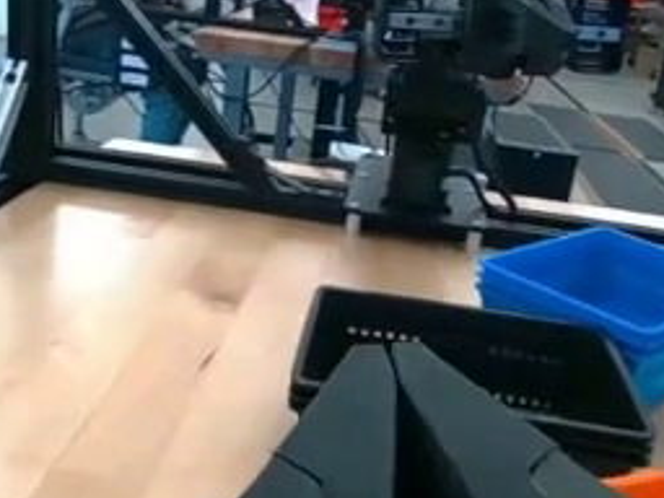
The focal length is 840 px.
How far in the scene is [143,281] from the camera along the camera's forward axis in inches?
24.00

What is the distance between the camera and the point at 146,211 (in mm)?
757

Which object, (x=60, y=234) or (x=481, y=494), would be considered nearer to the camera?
(x=481, y=494)

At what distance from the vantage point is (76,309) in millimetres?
551

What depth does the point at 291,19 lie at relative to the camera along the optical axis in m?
2.371

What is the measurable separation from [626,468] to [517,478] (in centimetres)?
33.4

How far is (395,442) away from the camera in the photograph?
7.8 centimetres

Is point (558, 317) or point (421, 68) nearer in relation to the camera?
point (558, 317)

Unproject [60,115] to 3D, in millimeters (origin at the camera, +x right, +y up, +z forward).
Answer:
(-269, 132, 825)

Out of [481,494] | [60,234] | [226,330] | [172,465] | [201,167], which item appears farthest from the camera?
[201,167]

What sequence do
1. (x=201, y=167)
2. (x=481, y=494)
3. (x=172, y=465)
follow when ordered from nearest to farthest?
1. (x=481, y=494)
2. (x=172, y=465)
3. (x=201, y=167)

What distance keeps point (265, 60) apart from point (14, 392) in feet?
5.974

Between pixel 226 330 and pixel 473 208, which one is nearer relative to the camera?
pixel 226 330

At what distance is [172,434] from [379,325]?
0.125m

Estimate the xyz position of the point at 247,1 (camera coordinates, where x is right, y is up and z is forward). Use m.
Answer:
(-0.255, 0.747, 2.524)

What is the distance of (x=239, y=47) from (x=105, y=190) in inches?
57.37

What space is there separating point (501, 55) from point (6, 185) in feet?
1.543

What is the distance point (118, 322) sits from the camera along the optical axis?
21.32 inches

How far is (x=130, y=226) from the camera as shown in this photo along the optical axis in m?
0.714

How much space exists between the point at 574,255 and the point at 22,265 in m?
0.397

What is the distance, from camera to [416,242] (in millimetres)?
761

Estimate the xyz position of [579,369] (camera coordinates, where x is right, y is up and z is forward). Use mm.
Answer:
(134, -65, 456)

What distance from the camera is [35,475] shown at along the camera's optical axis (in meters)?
0.383
